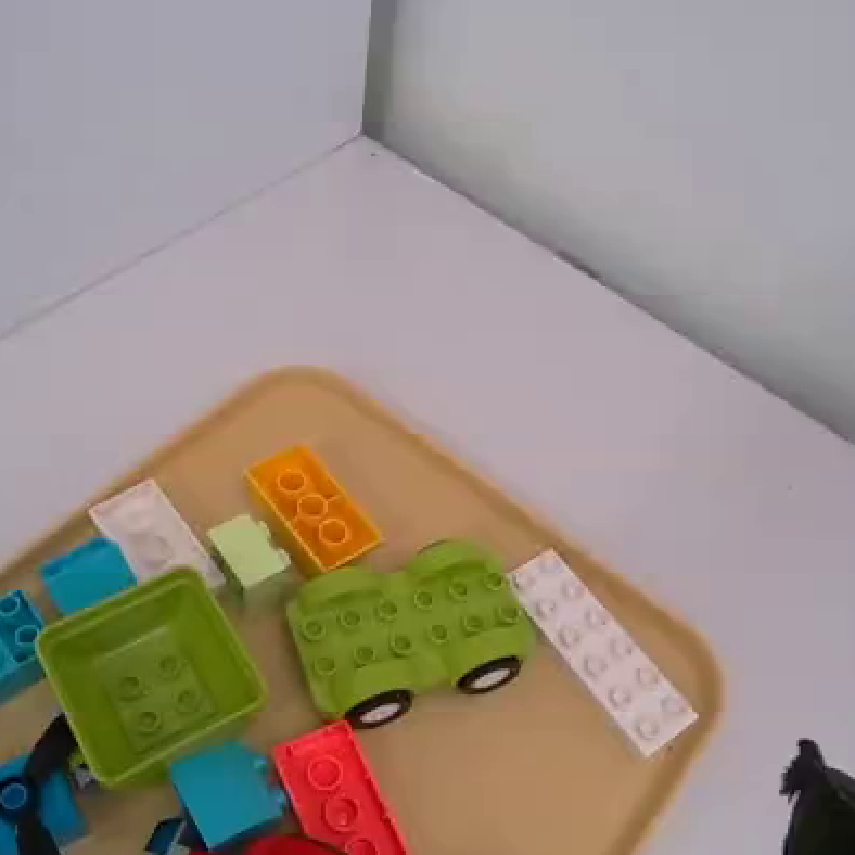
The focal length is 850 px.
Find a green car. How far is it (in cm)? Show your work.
Pixel: (411, 626)
Endpoints: (301, 664), (515, 599)
Apparent span = √((515 - 301)² + (664 - 599)²) = 224 px
Actual span ≈ 9.5 cm
Distance from the camera = focal length · actual span / apparent span = 850 · 9.5 / 224 = 36.0 cm
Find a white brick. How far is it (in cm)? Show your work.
Pixel: (600, 654)
Endpoints: (523, 563), (673, 738)
Apparent span = √((673 - 523)² + (738 - 563)²) = 230 px
Actual span ≈ 9.6 cm
Distance from the camera = focal length · actual span / apparent span = 850 · 9.6 / 230 = 35.5 cm
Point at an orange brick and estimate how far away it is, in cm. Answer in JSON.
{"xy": [313, 511], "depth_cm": 37.9}
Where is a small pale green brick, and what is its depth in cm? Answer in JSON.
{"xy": [250, 550], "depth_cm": 34.8}
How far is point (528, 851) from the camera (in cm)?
32.3
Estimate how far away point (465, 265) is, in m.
0.512
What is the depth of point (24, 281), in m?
0.432
